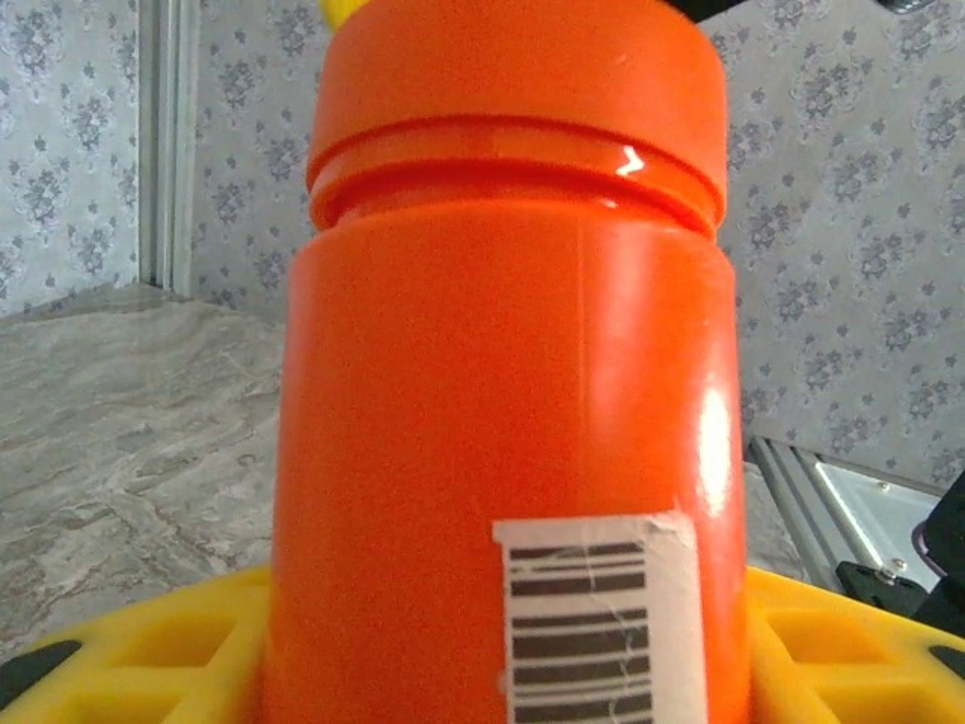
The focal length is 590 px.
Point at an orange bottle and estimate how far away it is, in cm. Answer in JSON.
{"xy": [510, 509], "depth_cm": 4.8}
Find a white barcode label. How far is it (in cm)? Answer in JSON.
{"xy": [605, 632], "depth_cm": 4.8}
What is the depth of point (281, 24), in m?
0.60
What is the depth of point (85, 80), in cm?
55.1
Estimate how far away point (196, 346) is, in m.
0.56
